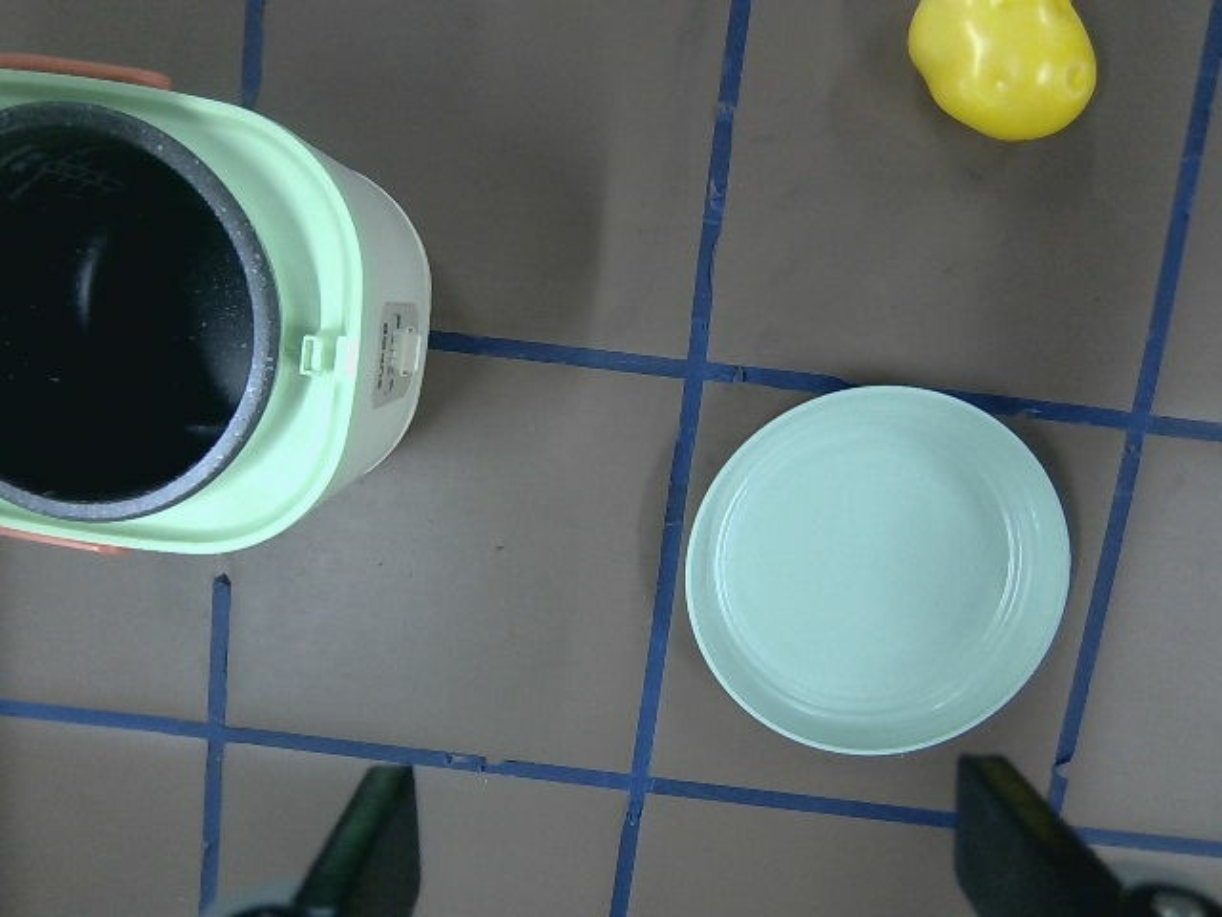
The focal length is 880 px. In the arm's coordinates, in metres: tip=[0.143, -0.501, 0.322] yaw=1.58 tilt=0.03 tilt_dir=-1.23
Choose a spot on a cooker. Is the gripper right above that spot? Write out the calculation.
Cooker: at (134, 316)
Spot straight below the gripper: (657, 502)
Error right in the picture ≈ -0.238 m
Error up in the picture ≈ 0.102 m
Picture right, in the arm's axes = (cos(yaw), sin(yaw)) = (cos(1.58), sin(1.58)) = (-0.009, 1.000)
Picture up, in the arm's axes = (-sin(yaw), cos(yaw)) = (-1.000, -0.009)
Move = error right × picture right + error up × picture up = -0.238 × (-0.009, 1.000) + 0.102 × (-1.000, -0.009) = (-0.100, -0.239) m
New position = tip + move = (0.143, -0.501) + (-0.100, -0.239) = (0.043, -0.740) m
Distance to move = √((-0.100)² + (-0.239)²) = 0.259 m
Lined up (within 0.02 m)? 0.259 ≥ 0.02, so no
